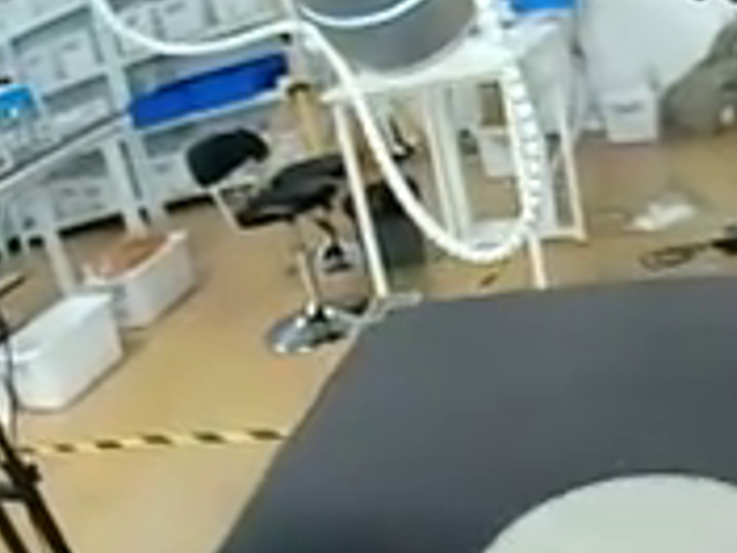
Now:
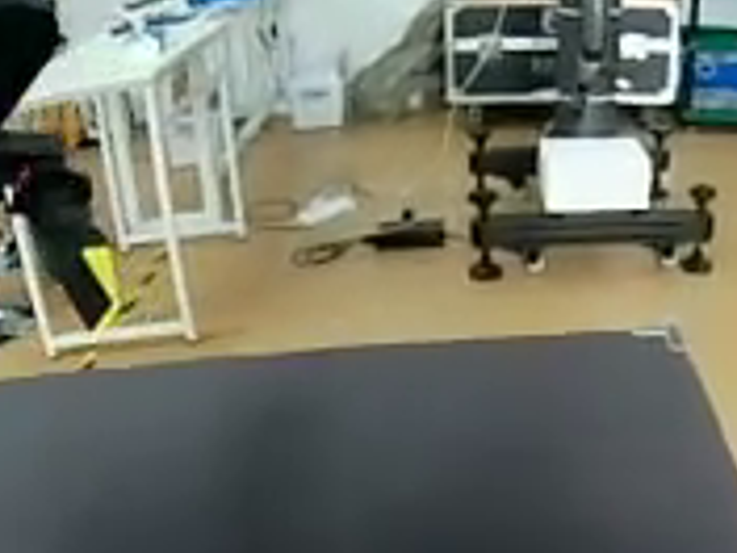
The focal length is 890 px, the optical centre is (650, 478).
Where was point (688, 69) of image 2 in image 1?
out of view
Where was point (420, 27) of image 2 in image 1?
[726, 42]
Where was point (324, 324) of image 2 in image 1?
hidden
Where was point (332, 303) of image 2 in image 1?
hidden
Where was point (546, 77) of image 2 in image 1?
out of view
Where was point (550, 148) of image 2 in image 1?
out of view
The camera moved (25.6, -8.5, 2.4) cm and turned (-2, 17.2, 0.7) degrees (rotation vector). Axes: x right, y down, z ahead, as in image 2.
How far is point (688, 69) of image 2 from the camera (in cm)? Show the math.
Same point in image 1: out of view, so can't triangulate
Estimated depth ~ 351.6 cm
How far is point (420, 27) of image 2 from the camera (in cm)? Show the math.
Same point in image 1: (726, 42)
Lens distortion: too large to triangulate
Estimated depth ~ 353.7 cm
